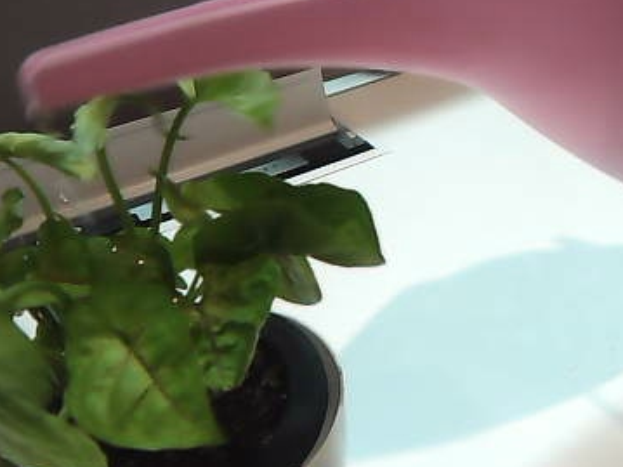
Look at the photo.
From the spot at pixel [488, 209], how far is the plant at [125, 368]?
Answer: 47.4cm
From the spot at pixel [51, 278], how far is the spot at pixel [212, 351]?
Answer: 6.2cm
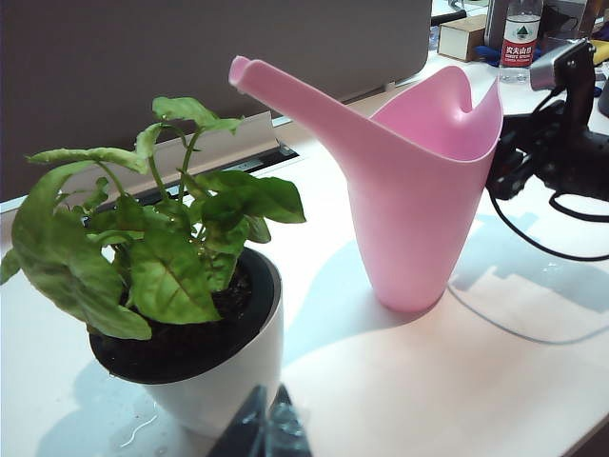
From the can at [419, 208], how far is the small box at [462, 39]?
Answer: 90.3cm
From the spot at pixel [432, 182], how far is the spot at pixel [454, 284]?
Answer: 20.4cm
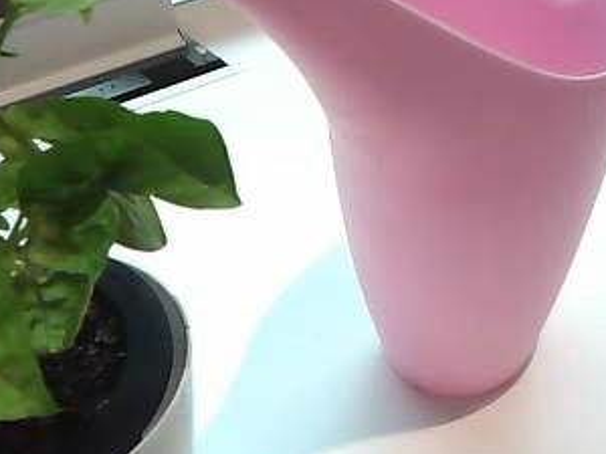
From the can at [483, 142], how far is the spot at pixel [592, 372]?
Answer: 20.1cm
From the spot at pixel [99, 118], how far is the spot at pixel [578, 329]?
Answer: 32.1cm
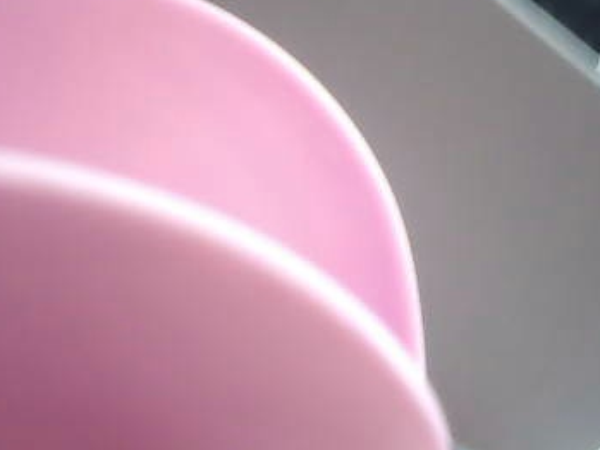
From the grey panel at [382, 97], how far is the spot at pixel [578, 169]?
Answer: 14.4cm
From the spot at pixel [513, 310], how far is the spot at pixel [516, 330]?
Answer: 2.0cm
